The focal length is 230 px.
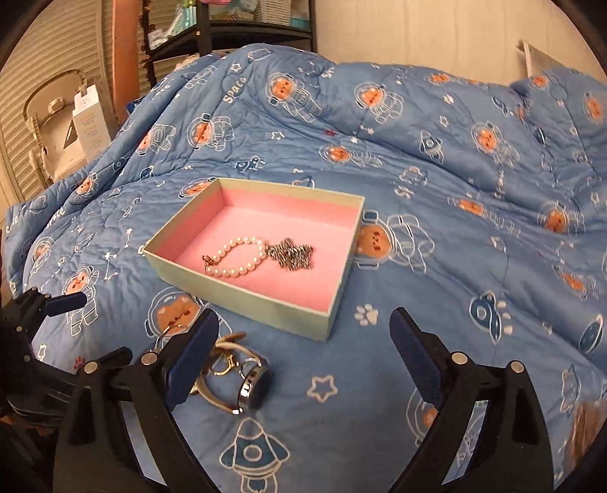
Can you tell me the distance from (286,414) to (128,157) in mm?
608

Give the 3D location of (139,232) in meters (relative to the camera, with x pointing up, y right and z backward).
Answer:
(0.018, -0.251, -0.294)

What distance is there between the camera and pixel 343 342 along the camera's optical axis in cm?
17.8

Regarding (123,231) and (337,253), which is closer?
(337,253)

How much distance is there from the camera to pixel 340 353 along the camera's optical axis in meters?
0.17

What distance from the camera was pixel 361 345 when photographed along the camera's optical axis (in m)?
0.17

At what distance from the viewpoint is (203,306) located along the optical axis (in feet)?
0.70

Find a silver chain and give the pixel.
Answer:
[290, 253]

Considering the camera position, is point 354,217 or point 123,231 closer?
point 354,217

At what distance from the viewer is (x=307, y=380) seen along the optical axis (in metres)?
0.16

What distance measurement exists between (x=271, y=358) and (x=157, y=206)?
32.0 cm

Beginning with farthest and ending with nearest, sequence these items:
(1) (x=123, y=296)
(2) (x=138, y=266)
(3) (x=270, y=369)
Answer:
(2) (x=138, y=266) → (1) (x=123, y=296) → (3) (x=270, y=369)

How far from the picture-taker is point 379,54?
0.89m

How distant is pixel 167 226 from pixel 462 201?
0.42 metres

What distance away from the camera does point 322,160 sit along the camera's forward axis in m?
0.41

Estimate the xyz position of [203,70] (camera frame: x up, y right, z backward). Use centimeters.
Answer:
(40.2, -23.0, -39.0)

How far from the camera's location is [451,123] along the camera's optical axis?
0.35 metres

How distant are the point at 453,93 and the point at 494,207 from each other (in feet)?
0.86

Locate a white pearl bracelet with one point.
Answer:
(237, 258)
